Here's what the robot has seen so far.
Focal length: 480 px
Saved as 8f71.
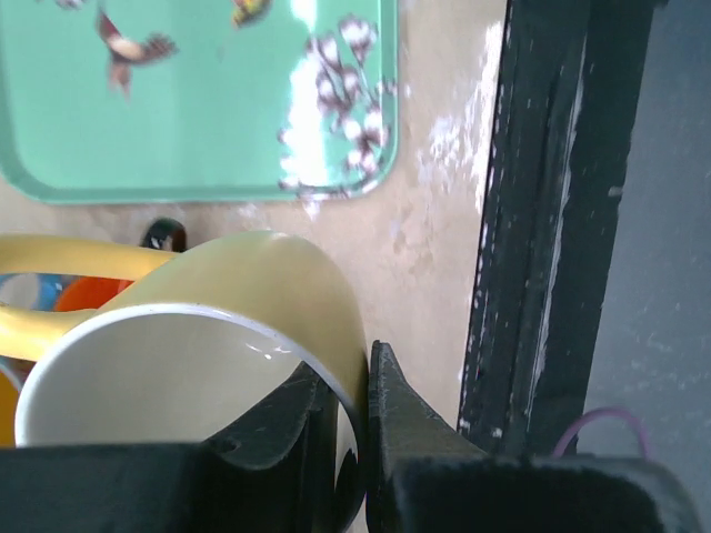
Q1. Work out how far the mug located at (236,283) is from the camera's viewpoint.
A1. 4.5 inches.

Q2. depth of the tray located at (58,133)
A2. 14.9 inches.

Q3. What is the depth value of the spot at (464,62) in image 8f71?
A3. 14.6 inches.

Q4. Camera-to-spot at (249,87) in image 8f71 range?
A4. 14.6 inches.

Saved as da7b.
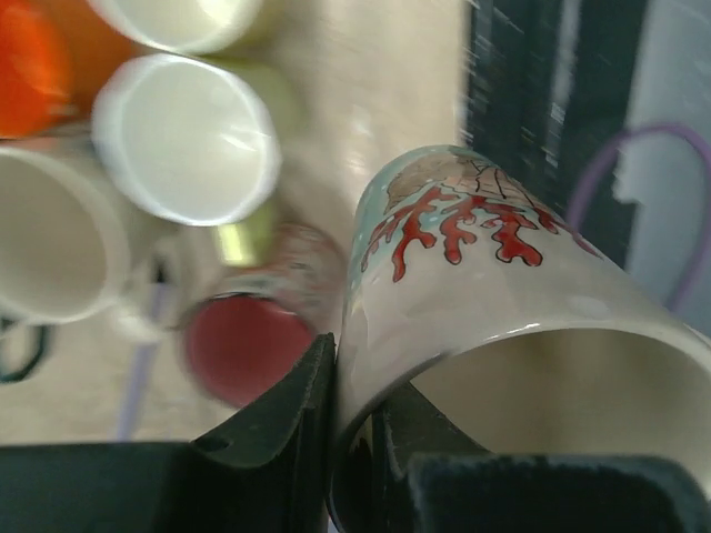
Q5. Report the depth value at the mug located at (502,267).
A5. 4.0 inches.

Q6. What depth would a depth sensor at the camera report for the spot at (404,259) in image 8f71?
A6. 15.6 inches.

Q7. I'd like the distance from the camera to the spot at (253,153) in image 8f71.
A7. 15.0 inches.

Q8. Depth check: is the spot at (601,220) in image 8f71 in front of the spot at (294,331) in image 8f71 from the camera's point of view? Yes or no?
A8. No.

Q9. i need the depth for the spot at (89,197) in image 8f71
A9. 14.9 inches.

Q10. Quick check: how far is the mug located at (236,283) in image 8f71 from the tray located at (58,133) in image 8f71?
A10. 13.7 inches.

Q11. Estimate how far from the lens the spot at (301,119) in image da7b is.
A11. 13.2 inches.

